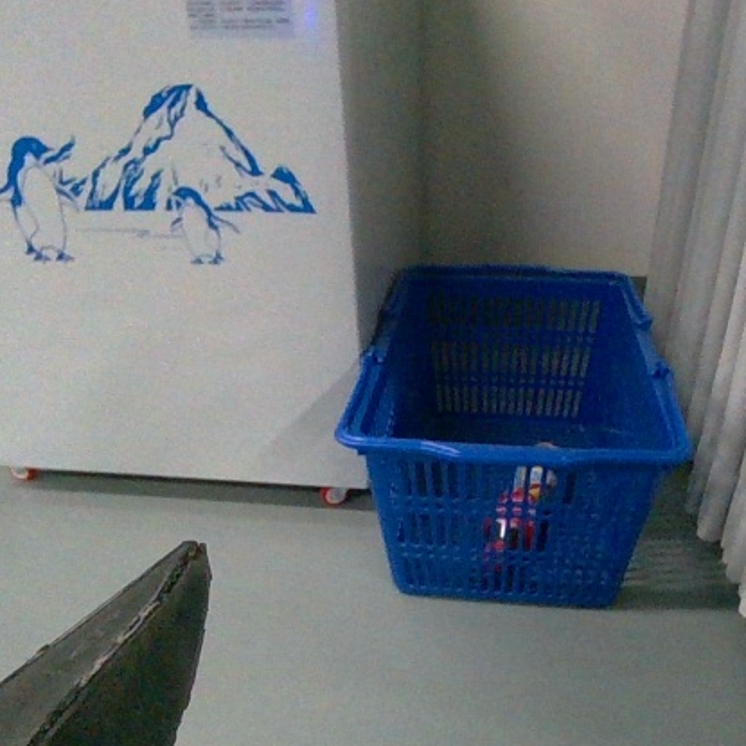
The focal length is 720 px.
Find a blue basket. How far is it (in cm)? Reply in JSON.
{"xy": [491, 364], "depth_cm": 107.3}
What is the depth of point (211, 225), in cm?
74.4
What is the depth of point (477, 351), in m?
1.064
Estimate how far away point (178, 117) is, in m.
0.684
